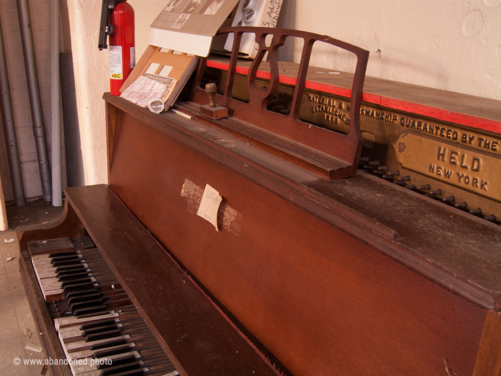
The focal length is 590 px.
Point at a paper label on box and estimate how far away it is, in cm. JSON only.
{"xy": [148, 90], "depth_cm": 157.1}
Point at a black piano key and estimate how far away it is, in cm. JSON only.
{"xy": [111, 351], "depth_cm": 130.8}
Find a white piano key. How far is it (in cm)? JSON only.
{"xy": [91, 353], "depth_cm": 130.7}
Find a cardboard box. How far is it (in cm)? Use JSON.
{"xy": [158, 77], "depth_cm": 157.6}
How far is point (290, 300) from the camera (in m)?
1.115
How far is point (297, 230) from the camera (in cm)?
110.5
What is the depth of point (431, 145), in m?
1.064
